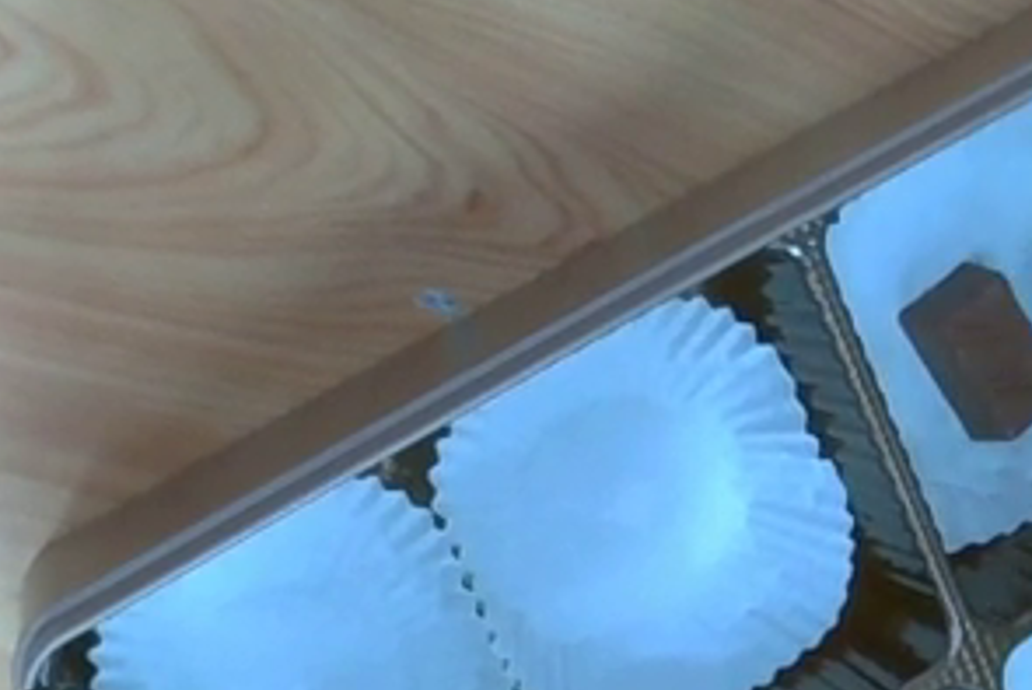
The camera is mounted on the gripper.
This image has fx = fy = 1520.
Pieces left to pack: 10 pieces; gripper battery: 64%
How wide is the square chocolate near (984, 352), so I know how far to open the claw?

Around 0.9 inches

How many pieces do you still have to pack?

10 pieces

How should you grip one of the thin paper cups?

Pinch the rim gently, without crushing it.

Along whichever side is longest, how long is the square chocolate near (984, 352)?

Around 1.4 inches

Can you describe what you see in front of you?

A box with a dark, shiny divided tray sits at an angle on a surface with a wood-grain pattern. Pale pleated paper cups lie in the tray, and a brown block that looks like a chocolate rests on pale paper at the right.

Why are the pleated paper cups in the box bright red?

They aren't red; the paper cups are white with a bluish tint.

